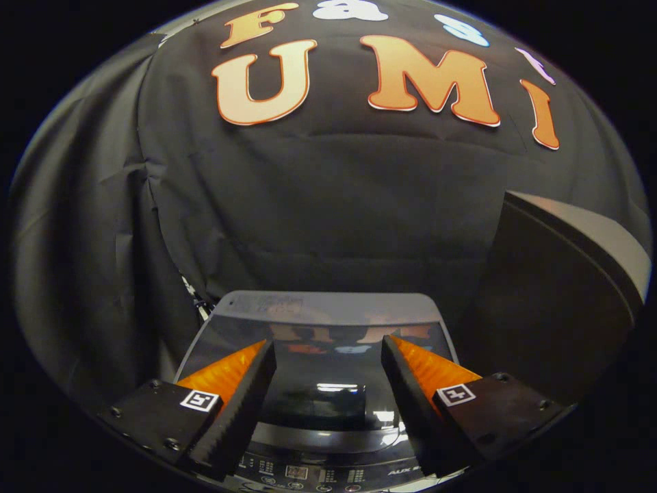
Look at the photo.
Relative to the camera, the surface at (151, 253) sits at a depth of fifty-seven centimetres.
The range from the camera to the surface at (403, 141) is forty-six centimetres.
Seen from the camera, the surface at (360, 144) lies at a depth of forty-seven centimetres.
The distance from the camera to the surface at (189, 166) comes out to fifty-five centimetres.
The surface at (476, 121) lies at roughly thirty-nine centimetres from the camera.
Depth comparison of the surface at (328, 139) and the surface at (248, 224): the farther is the surface at (248, 224).
From the surface at (189, 166) to the surface at (360, 144) it is fifty centimetres.
The estimated distance from the surface at (328, 139) to the surface at (248, 224) is thirty-six centimetres.
